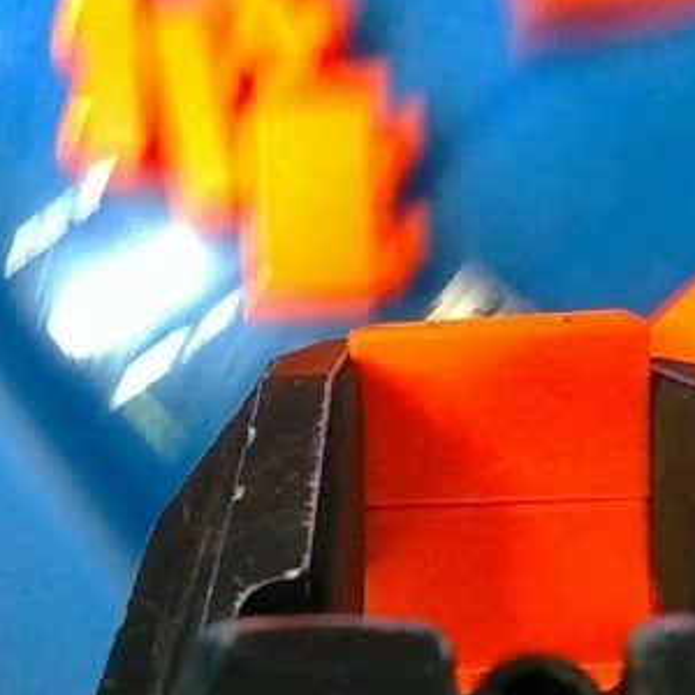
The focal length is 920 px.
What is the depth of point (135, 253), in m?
0.142
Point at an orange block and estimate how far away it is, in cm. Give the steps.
Position in the image: (522, 408)
Edges: (498, 317), (503, 500)
Span in the image = √((503 − 498)² + (500 − 317)²) = 183 px
Real span ≈ 2.1 cm
Distance = focal length × real span ÷ span in the image = 920 × 2.1 ÷ 183 = 10.6 cm
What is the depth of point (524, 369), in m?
0.102
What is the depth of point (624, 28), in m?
0.148
